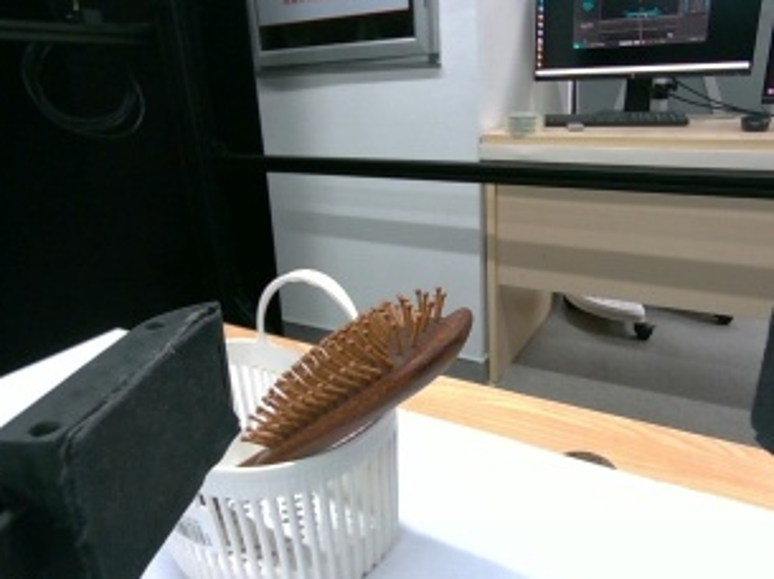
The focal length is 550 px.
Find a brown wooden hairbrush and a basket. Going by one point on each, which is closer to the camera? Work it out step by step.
Brown wooden hairbrush: pixel (392, 351), depth ~ 23.9 cm
Basket: pixel (285, 526), depth ~ 27.7 cm
Depths: 23.9 < 27.7
Closer: brown wooden hairbrush
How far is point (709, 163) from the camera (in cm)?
114.7
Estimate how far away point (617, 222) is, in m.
1.348
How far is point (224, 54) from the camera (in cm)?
141.5
